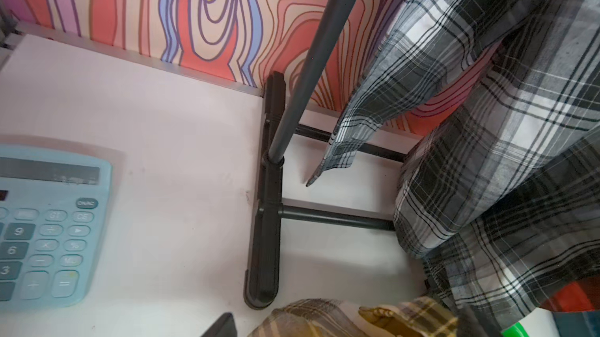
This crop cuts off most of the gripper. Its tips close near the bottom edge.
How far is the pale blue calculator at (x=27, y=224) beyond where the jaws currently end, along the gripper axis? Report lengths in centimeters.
15.1 centimeters
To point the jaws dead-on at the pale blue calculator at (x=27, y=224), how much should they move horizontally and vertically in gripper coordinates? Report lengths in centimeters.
Left by 30.4 centimeters, then down by 6.6 centimeters
